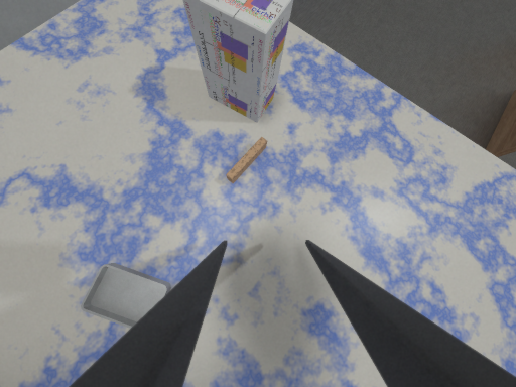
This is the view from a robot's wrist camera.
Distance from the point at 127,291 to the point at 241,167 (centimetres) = 16.4
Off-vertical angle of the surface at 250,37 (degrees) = 0
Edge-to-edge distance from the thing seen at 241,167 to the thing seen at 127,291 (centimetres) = 11.9
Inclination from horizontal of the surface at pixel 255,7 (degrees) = 0
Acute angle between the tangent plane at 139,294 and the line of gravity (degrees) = 90
